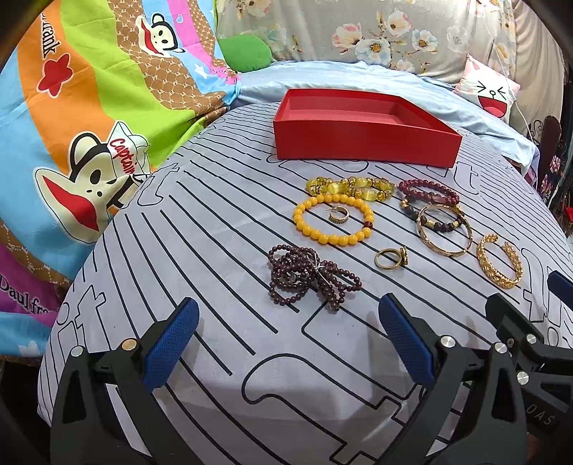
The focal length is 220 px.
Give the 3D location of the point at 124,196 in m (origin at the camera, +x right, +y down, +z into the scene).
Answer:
(-0.262, -0.058, 0.282)

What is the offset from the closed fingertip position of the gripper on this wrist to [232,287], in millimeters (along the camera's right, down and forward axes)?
(-35, 2, 9)

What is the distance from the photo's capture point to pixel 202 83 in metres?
0.46

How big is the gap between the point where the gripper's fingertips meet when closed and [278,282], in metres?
0.009

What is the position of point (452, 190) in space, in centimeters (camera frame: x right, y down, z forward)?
(19.2, -4.8, 19.9)

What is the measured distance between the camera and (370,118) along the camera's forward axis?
360 millimetres

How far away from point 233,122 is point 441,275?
407 millimetres

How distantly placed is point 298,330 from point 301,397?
0.131ft

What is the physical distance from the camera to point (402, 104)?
342 mm

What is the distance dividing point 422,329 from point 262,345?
0.08m

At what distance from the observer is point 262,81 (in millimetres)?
535

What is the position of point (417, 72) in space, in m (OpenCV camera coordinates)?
(0.800, -0.981, 0.903)

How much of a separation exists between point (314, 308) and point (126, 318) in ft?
0.44

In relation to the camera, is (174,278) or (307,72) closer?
(174,278)

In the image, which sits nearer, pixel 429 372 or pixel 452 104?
pixel 429 372

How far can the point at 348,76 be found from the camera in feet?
2.09

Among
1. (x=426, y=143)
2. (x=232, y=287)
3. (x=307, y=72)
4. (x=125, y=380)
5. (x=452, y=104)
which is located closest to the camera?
(x=125, y=380)

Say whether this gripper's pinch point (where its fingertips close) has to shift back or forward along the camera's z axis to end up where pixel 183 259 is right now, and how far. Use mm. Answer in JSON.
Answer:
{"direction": "forward", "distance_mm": 26}

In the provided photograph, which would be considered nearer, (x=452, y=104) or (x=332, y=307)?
(x=332, y=307)

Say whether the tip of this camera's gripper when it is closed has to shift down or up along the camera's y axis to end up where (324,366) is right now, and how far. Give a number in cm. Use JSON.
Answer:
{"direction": "down", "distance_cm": 3.7}

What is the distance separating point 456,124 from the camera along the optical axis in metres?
0.46

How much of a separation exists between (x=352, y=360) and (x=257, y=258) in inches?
3.67

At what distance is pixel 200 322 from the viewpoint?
0.12m

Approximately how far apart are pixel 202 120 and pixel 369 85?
483 millimetres

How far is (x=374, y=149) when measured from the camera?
0.742 feet

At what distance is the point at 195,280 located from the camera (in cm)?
14.4

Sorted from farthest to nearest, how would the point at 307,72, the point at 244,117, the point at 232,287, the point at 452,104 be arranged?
the point at 307,72, the point at 452,104, the point at 244,117, the point at 232,287
